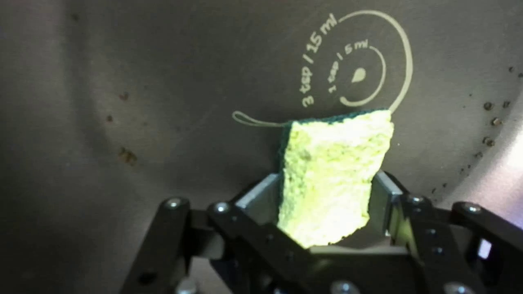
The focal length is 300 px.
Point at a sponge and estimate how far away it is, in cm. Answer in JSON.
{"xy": [337, 163], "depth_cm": 13.7}
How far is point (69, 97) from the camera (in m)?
0.117
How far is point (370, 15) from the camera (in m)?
0.135
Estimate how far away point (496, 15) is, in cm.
15.1
